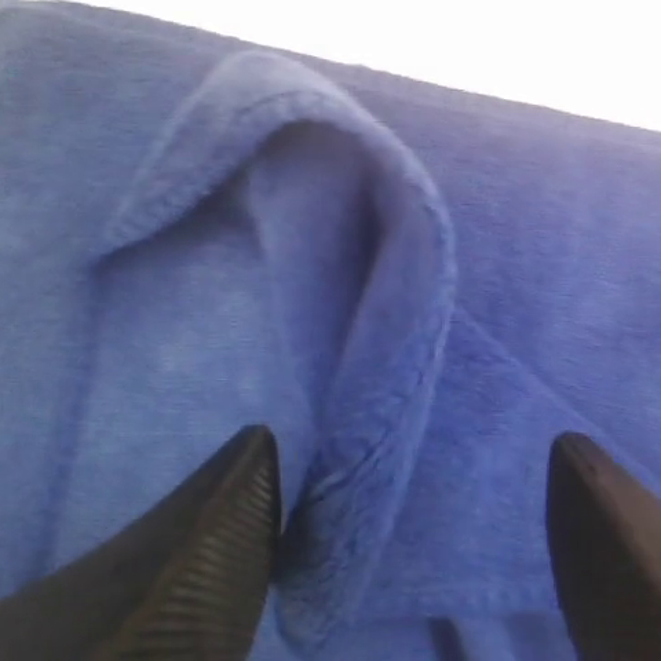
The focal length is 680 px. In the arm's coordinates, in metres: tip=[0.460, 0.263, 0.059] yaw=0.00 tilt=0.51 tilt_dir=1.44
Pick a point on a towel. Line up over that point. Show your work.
Towel: at (218, 219)
Going straight down, the gripper lands at: (394, 461)
Error right in the picture ≈ -0.047 m
Error up in the picture ≈ 0.060 m
Picture right, in the arm's axes = (cos(yaw), sin(yaw)) = (cos(0.00), sin(0.00)) = (1.000, 0.000)
Picture up, in the arm's axes = (-sin(yaw), cos(yaw)) = (0.000, 1.000)
Move = error right × picture right + error up × picture up = -0.047 × (1.000, 0.000) + 0.060 × (0.000, 1.000) = (-0.047, 0.060) m
New position = tip + move = (0.460, 0.263) + (-0.047, 0.060) = (0.413, 0.323) m
Distance to move = √((-0.047)² + 0.060²) = 0.076 m
Lined up to begin with (within 0.02 m)? 0.076 ≥ 0.02, so no
